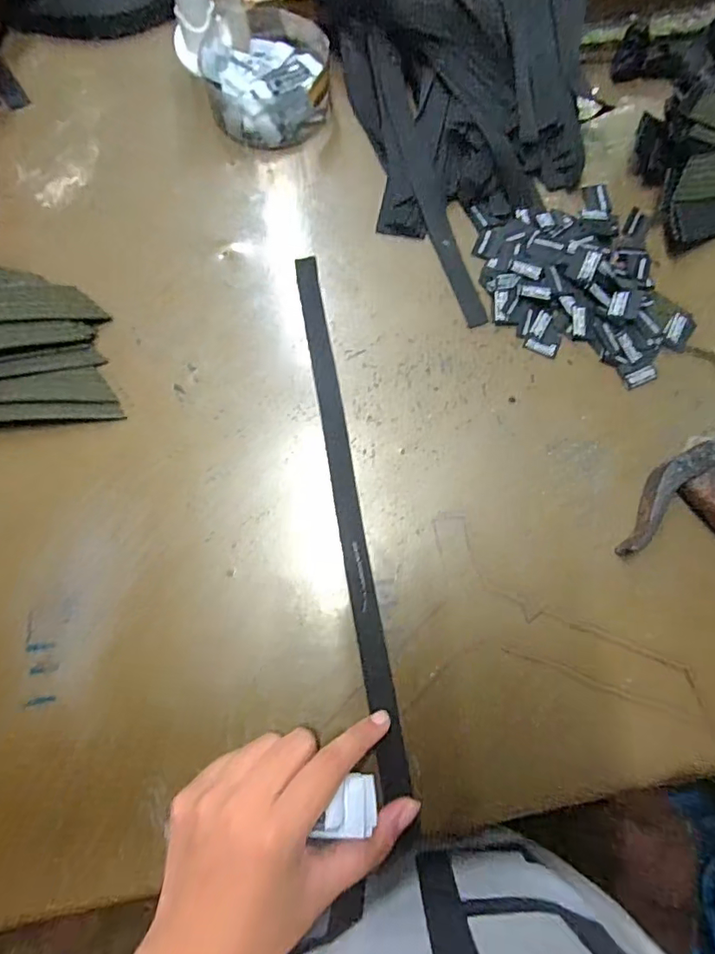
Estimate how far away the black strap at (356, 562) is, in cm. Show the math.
Edges: (307, 257), (398, 797)
Physical span ≈ 35.5 cm
Span in the image = √((398 − 307)² + (797 − 257)²) = 548 px
Focal length ≈ 490 px
Depth = focal length × physical span ÷ span in the image = 490 × 35.5 ÷ 548 = 31.7 cm
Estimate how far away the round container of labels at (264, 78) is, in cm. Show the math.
Edges: (264, 6), (264, 150)
Physical span ≈ 11.5 cm
Span in the image = 150 − 6 = 144 px
Depth = focal length × physical span ÷ span in the image = 490 × 11.5 ÷ 144 = 39.1 cm
